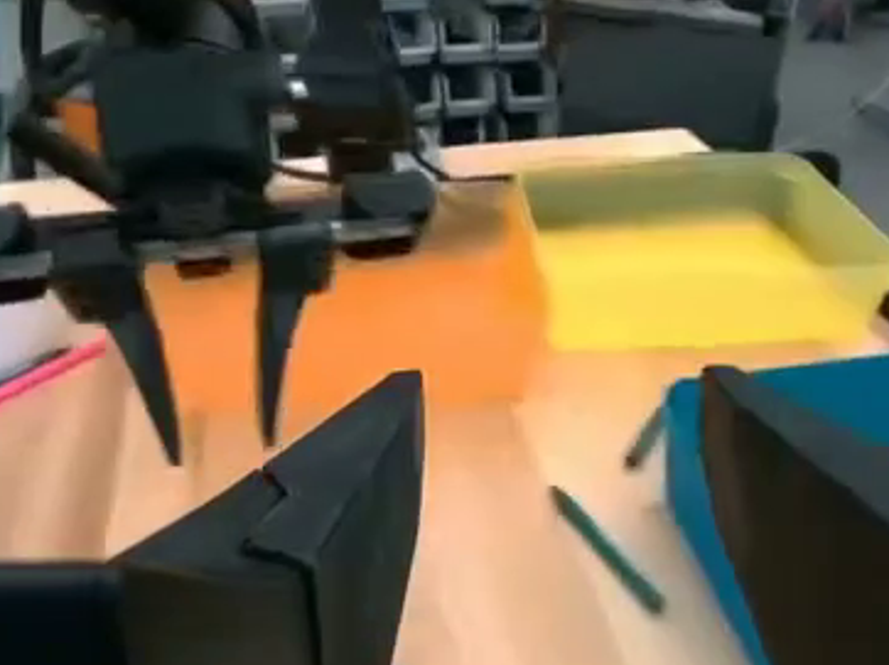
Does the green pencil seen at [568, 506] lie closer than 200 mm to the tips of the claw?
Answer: No
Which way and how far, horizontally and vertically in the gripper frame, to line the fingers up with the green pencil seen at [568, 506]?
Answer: Right: 36 mm, down: 220 mm
